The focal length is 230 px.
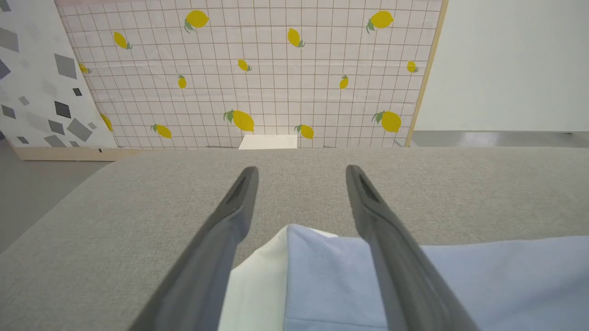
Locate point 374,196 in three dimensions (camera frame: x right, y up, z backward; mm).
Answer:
(32, -15, -88)

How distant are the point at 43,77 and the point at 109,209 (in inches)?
37.56

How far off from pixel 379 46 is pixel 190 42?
636 millimetres

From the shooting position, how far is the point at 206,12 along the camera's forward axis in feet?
2.288

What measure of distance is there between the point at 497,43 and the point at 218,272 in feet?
4.254

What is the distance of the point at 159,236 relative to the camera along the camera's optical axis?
23.8 cm

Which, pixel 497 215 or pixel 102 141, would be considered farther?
pixel 102 141

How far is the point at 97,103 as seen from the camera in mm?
861

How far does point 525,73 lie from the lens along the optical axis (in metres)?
0.943

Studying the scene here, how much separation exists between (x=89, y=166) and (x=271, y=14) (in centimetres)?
103.6

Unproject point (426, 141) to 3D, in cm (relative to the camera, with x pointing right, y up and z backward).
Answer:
(68.2, 7.9, -113.5)

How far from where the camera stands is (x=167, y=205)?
0.281 metres

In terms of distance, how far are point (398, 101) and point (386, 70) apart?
0.135m

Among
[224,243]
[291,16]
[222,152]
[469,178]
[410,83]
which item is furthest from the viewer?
[410,83]

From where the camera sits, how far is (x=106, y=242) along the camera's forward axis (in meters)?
0.234

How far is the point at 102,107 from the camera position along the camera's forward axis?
2.858 feet

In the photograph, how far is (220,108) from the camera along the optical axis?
2.857ft

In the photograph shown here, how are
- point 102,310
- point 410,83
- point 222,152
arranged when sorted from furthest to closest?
1. point 410,83
2. point 222,152
3. point 102,310

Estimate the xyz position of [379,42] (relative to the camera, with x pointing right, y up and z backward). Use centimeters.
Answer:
(29.0, 38.5, -74.0)

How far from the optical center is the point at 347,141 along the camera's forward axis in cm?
94.2

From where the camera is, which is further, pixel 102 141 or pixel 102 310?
pixel 102 141

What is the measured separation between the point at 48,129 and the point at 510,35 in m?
1.996

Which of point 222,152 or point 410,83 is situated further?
point 410,83
